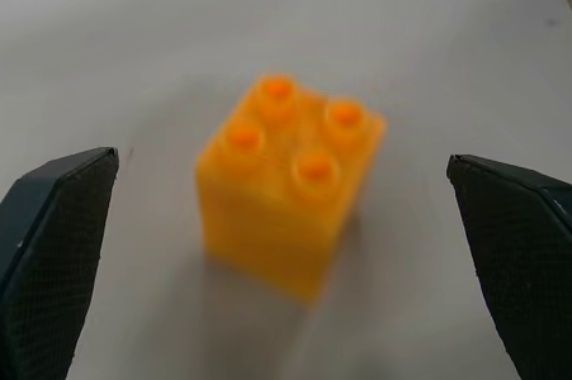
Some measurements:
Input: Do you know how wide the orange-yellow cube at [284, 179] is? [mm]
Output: 35 mm
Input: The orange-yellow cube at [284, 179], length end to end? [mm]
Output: 50 mm
